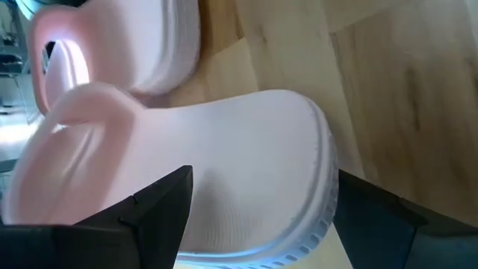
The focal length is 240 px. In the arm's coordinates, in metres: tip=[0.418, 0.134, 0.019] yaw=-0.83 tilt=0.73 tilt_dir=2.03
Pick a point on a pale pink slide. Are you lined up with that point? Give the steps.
Pale pink slide: at (223, 164)
Where the gripper would land if lowered straight down: (263, 178)
Gap right in the picture ≈ -0.016 m
Gap up in the picture ≈ 0.005 m
Picture right, in the arm's axes = (cos(yaw), sin(yaw)) = (cos(-0.83), sin(-0.83)) = (0.675, -0.738)
Picture up, in the arm's axes = (-sin(yaw), cos(yaw)) = (0.738, 0.675)
Move = gap right × picture right + gap up × picture up = -0.016 × (0.675, -0.738) + 0.005 × (0.738, 0.675) = (-0.007, 0.015) m
Goal = tip + move = (0.418, 0.134) + (-0.007, 0.015) = (0.411, 0.149) m
Distance to move = √((-0.007)² + 0.015²) = 0.017 m
Lined up (within 0.02 m)? 0.017 < 0.02, so yes
